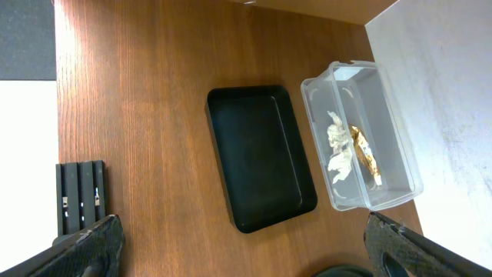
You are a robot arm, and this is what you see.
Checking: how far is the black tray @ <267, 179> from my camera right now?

20.5 inches

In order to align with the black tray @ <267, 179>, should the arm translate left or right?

right

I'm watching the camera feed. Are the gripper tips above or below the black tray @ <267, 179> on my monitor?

below

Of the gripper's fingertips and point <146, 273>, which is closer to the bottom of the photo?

point <146, 273>

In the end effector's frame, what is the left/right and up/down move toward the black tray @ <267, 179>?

right 1.6 inches, down 9.2 inches

